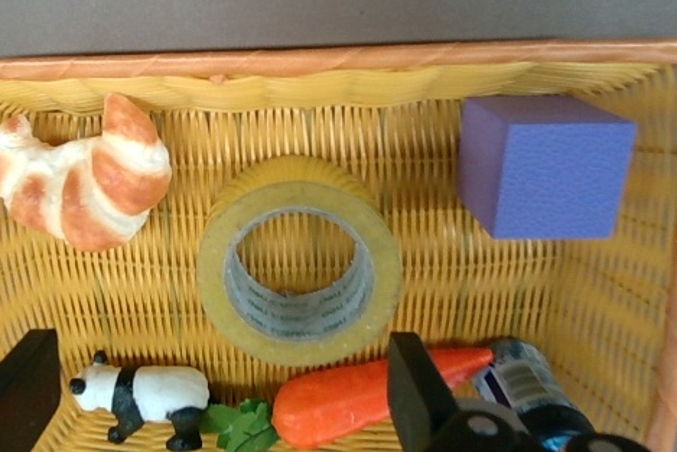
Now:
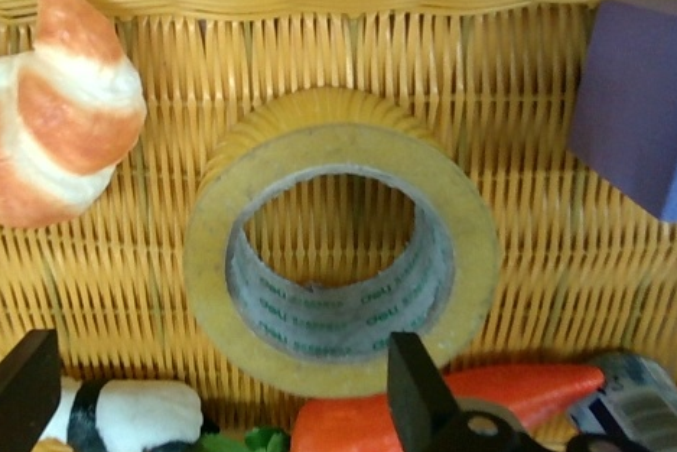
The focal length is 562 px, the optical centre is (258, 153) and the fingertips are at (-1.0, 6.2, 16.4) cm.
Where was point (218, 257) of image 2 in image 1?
[219, 267]
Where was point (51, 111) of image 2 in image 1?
[114, 175]
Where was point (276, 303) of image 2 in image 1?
[259, 303]
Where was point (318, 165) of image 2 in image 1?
[281, 207]
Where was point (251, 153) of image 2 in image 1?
[240, 200]
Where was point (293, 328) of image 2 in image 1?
[271, 319]
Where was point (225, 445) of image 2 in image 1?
[225, 413]
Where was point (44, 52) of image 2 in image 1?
[109, 138]
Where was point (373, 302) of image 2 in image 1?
[327, 302]
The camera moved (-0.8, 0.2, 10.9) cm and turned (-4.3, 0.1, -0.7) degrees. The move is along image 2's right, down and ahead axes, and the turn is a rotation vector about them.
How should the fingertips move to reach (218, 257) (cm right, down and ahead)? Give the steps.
Same point in image 1: (219, 267)
Lens distortion: small
Corrected for the turn = (219, 267) rotated by (4.3, -0.1, 0.7) degrees = (217, 223)
Disparity in y = 223 - 257 = -34 px
Pixels from centre = 223 - 153 = 70 px
Depth = (focal length * move down - pixels from centre * move ahead) / disparity = (562 * 0.2 - 70 * 10.9) / (-34) = (112.4 - 763) / (-34) = -650.6 / (-34) = 19.1 cm
Right of the camera = (x - centre x) * depth / focal length = (218 - 258) * 19.1 / 562 = -1.4 cm
Down from the camera = (y - centre y) * depth / focal length = (257 - 153) * 19.1 / 562 = 3.5 cm
From the fingertips = (right, down, depth) - fingertips = (-1.4, 3.5, 19.1) - (-1.0, 6.2, 16.4) = (-0.4, -2.7, 2.7) cm
If I closed now, would that point be between the fingertips? no
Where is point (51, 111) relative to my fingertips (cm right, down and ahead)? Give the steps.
Same point in image 1: (114, 175)
Lens distortion: small
Corrected for the turn = (114, 175) rotated by (4.3, -0.1, 0.7) degrees = (113, 131)
Disparity in x = 113 - 51 = 62 px
Pixels from centre = 113 - 258 = -145 px
Depth = (focal length * move right - pixels from centre * move ahead) / disparity = (562 * (-0.8) - (-145) * 10.9) / 62 = (-449.6 - (-1580.5)) / 62 = 1130.9 / 62 = 18.2 cm
Right of the camera = (x - centre x) * depth / focal length = (51 - 258) * 18.2 / 562 = -6.7 cm
Down from the camera = (y - centre y) * depth / focal length = (111 - 153) * 18.2 / 562 = -1.4 cm
From the fingertips = (right, down, depth) - fingertips = (-6.7, -1.4, 18.2) - (-1.0, 6.2, 16.4) = (-5.7, -7.6, 1.8) cm
If I closed now, would that point be between the fingertips? no
